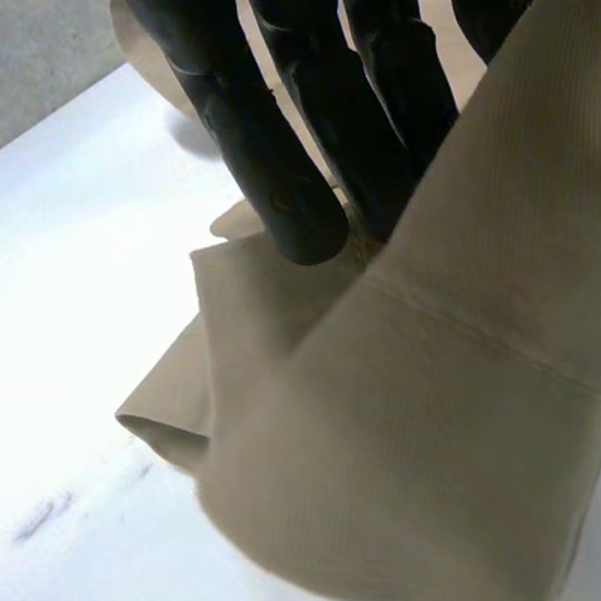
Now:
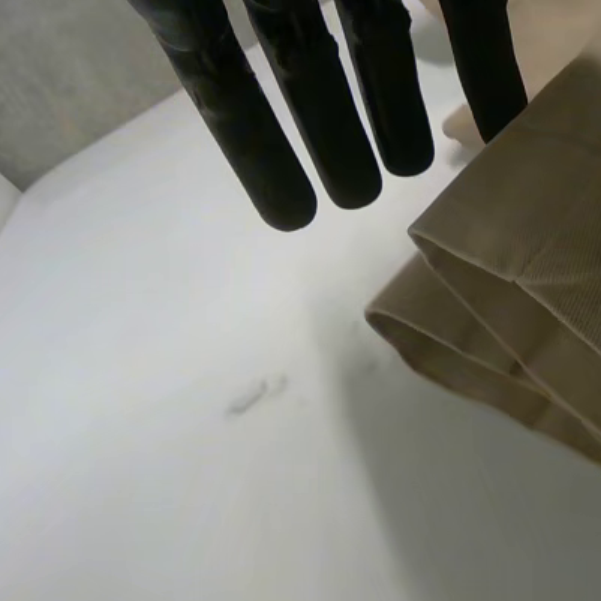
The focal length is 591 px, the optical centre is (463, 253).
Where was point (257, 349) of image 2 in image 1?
[43, 471]
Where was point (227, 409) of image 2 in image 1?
[13, 538]
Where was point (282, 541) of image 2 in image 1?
out of view
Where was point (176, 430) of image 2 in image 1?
out of view
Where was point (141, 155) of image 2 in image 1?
out of view
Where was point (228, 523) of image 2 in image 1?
out of view
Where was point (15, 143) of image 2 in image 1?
out of view
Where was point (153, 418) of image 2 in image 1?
out of view
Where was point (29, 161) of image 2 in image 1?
out of view
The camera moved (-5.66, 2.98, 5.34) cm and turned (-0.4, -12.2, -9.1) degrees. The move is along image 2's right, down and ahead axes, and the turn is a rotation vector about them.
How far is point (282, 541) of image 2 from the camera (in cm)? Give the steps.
Match in image 1: out of view, so can't triangulate
Depth by eye: about 17.6 cm
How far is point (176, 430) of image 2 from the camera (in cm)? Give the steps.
Match in image 1: out of view, so can't triangulate
Depth by eye: about 23.0 cm
